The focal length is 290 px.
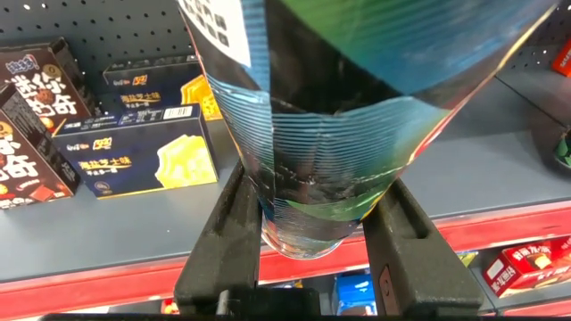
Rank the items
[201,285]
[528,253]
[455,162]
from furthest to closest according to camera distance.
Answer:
[528,253] > [455,162] > [201,285]

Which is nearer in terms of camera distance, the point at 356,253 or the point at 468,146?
the point at 356,253

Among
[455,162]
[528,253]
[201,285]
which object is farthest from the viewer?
[528,253]

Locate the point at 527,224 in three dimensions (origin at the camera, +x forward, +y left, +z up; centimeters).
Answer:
(34.8, -28.7, -7.3)

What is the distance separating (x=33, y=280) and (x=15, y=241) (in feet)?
0.214

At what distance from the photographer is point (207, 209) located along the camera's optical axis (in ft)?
1.173

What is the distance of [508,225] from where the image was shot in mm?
346

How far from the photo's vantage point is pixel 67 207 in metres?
0.368

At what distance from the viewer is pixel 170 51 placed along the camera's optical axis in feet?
1.462

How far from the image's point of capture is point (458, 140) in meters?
0.437

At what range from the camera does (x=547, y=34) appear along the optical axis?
1.792ft

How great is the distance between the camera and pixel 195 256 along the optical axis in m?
0.077

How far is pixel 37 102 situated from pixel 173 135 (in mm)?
249

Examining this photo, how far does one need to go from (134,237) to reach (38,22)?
0.319 metres

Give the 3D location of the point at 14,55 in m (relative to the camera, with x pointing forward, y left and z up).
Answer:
(0.376, 0.344, 0.136)

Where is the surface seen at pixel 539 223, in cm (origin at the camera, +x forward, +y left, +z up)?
(35.0, -30.2, -7.2)

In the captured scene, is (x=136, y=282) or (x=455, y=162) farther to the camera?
(x=455, y=162)

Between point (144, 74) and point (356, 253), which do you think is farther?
point (144, 74)

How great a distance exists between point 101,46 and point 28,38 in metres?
0.087

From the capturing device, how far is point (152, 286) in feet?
1.037

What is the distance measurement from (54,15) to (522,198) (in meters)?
0.640

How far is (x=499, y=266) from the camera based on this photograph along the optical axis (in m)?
0.637

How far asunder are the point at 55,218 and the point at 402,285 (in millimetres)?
422
